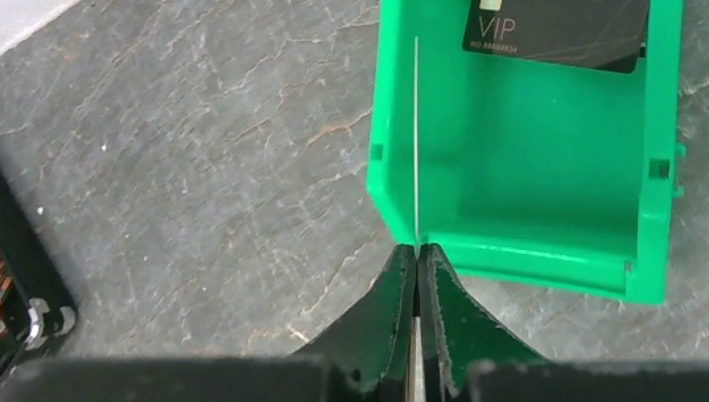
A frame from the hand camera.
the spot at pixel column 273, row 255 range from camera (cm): 37.8
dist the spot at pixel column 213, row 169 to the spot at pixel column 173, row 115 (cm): 5.6
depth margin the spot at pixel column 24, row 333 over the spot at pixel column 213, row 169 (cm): 6.3
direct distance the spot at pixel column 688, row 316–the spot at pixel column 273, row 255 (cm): 24.4
